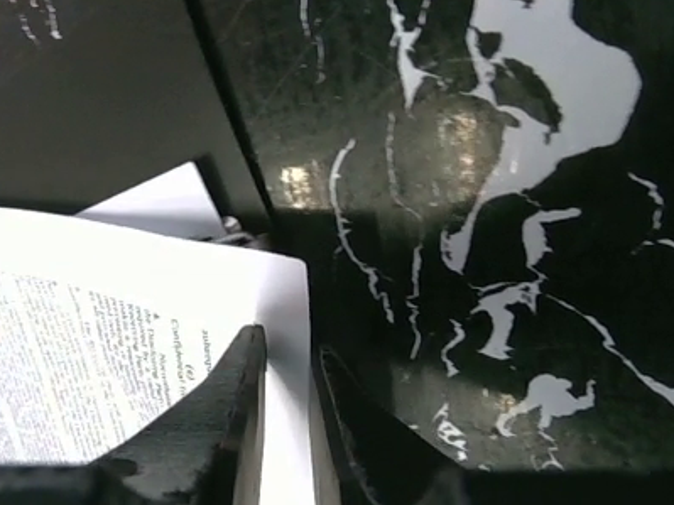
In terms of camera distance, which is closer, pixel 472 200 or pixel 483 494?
pixel 483 494

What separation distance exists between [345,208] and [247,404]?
0.054 m

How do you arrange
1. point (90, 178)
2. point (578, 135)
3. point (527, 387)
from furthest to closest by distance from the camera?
point (90, 178) > point (527, 387) > point (578, 135)

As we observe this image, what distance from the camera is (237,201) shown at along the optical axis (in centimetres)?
15.8

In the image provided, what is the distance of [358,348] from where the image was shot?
0.154 m

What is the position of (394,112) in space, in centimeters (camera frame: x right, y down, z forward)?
(1.1, -2.7, 12.8)

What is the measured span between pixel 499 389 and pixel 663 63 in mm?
68

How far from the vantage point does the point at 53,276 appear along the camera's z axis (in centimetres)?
21.5

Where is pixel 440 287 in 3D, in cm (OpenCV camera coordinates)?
(2.1, 0.7, 13.6)

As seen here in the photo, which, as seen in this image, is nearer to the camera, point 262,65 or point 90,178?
point 262,65

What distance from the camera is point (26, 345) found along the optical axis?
243 mm

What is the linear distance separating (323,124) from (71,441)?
17.9cm

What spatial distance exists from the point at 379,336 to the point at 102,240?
0.092 meters

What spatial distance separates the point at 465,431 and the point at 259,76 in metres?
0.089

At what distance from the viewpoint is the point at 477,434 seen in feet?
0.472

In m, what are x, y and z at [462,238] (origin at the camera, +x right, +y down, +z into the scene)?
(0.024, -0.003, 0.130)

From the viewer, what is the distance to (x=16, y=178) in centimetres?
21.1

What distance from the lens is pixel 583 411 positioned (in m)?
0.128

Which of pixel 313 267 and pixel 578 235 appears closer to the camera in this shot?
pixel 578 235

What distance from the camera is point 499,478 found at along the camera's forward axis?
34 millimetres

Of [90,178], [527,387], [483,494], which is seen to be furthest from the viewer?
[90,178]

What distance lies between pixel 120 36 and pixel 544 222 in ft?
0.361

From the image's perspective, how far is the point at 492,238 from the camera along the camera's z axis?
12.6cm
